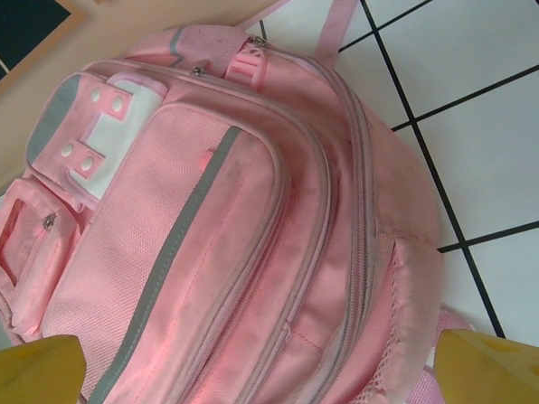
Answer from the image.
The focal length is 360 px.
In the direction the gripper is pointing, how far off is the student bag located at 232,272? Estimated 0.10 metres.
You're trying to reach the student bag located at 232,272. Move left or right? It's left for the student bag located at 232,272.
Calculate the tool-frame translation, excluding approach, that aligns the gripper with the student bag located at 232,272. It's 0.01 metres to the left and 0.05 metres down.
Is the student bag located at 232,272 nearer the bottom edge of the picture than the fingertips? No.
